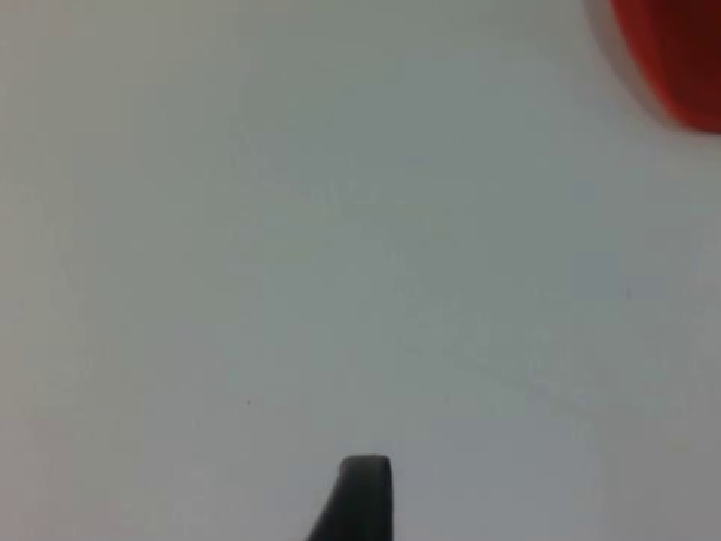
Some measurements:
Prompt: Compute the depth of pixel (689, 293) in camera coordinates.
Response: 50.4 centimeters

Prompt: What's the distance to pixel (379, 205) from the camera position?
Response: 54.0 centimeters

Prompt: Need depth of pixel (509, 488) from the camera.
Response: 42.6 centimeters

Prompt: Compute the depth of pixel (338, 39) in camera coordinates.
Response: 64.3 centimeters

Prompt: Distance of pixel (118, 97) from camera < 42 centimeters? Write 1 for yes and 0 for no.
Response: 0

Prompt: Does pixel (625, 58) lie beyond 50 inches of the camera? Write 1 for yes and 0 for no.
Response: 0

